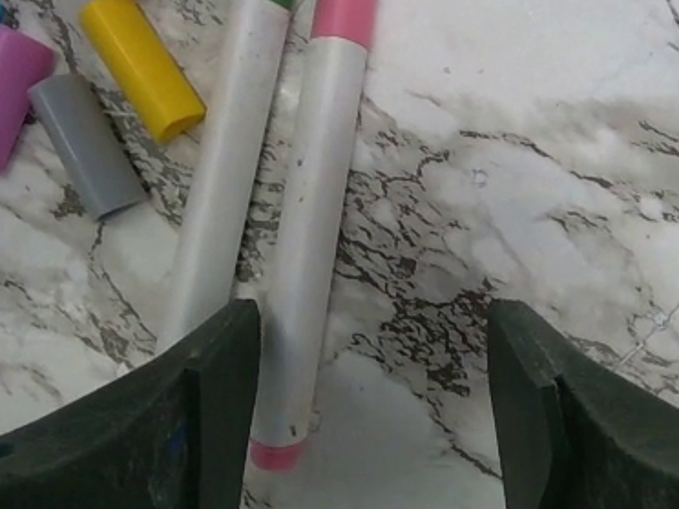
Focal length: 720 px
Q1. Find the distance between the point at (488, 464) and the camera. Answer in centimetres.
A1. 16.4 cm

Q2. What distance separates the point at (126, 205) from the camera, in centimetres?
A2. 15.7 cm

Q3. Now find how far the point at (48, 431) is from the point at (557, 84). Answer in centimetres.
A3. 12.2 cm

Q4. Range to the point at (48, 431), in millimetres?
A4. 85 mm

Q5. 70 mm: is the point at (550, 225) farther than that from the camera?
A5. yep

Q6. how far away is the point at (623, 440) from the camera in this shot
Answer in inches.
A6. 2.9 in

